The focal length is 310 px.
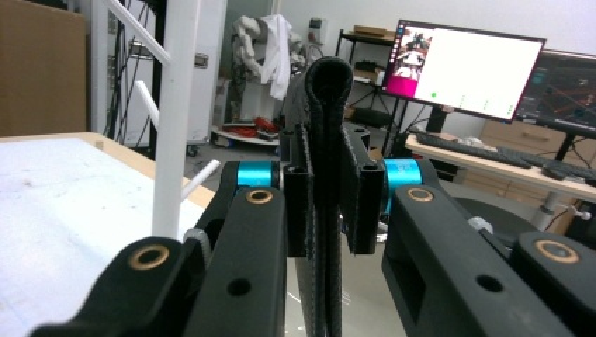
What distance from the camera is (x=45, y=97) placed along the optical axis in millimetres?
1524

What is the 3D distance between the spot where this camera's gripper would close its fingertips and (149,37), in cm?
15.5

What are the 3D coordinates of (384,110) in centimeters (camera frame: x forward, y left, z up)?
(300.3, -86.0, 57.9)

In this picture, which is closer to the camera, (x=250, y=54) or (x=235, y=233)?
(x=235, y=233)

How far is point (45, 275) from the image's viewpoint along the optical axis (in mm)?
246

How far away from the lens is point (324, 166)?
0.333ft

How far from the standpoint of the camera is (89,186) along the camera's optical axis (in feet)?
1.301

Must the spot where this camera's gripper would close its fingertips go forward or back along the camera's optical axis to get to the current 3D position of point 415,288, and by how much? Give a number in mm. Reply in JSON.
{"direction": "back", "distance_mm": 40}

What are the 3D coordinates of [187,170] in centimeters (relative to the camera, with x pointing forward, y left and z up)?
(207.9, 74.7, -1.1)

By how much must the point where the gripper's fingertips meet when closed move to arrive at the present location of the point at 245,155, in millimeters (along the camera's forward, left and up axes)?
(2540, 459, 128)

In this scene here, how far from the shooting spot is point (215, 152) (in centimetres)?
257.8

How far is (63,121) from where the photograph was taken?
161.9 centimetres

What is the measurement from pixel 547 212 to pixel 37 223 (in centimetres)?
174.4

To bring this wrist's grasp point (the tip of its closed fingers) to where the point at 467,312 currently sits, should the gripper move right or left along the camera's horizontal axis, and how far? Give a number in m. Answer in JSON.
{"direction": "right", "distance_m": 0.017}

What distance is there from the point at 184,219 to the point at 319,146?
0.309 m

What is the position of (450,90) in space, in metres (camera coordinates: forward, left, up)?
(1.400, -0.707, 0.362)

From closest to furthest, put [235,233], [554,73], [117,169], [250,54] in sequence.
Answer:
[235,233] → [117,169] → [554,73] → [250,54]

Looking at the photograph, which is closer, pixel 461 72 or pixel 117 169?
pixel 117 169

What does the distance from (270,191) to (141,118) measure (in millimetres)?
2158

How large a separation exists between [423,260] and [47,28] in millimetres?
1990

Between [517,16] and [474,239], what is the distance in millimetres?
3006

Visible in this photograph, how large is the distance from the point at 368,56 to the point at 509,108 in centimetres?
177.4

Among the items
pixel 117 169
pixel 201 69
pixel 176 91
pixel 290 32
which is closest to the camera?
pixel 176 91

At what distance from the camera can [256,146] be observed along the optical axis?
2.943m

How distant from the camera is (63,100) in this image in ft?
5.222

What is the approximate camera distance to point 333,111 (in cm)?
9.6

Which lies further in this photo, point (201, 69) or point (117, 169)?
point (201, 69)
